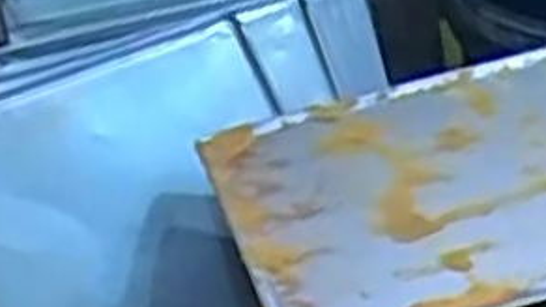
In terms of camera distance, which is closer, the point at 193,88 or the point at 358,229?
the point at 358,229

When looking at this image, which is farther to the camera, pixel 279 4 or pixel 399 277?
pixel 279 4

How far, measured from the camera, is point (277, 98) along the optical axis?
112.0 cm

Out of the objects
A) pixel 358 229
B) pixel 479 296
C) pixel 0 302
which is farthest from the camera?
pixel 0 302

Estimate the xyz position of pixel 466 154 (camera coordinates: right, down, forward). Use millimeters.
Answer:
(144, 1, 963)

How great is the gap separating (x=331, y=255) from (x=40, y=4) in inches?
15.13

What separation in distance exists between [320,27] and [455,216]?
12.65 inches

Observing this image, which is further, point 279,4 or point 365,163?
point 279,4

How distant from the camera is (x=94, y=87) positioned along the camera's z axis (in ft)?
3.573

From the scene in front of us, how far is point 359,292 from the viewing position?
82.7 centimetres

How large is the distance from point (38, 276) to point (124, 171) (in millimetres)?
114

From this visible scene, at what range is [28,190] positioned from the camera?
1033mm

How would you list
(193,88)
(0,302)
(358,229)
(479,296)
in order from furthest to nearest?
(193,88) > (0,302) > (358,229) > (479,296)

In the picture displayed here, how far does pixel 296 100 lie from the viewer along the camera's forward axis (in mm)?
1128

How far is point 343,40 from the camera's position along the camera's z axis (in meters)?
1.161

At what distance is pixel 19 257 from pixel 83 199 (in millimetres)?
76

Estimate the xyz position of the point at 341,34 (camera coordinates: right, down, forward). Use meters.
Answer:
(0.061, -0.106, 1.162)

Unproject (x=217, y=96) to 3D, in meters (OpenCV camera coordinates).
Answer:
(-0.046, -0.048, 1.102)

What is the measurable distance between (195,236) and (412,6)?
1.199 ft

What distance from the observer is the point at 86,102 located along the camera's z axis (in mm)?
1082

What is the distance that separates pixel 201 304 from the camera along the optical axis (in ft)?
3.516

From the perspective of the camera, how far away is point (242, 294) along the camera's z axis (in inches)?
42.63

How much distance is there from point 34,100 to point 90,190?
8.6 cm
